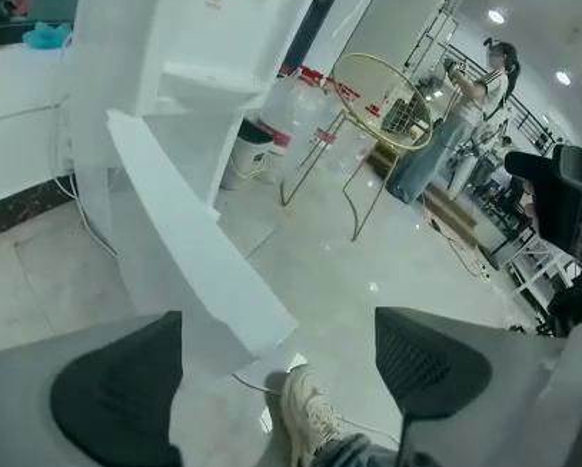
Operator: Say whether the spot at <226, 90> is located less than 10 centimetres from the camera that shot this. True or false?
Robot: False.
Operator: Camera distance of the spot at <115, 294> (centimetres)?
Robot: About 39.3 centimetres.
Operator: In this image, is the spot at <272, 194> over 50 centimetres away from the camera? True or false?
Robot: True.
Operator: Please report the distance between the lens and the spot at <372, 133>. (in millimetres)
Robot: That's 739 millimetres.
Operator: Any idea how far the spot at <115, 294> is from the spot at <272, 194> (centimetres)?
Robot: Straight line: 70.6 centimetres.
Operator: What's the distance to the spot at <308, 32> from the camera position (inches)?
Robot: It's 48.8 inches away.
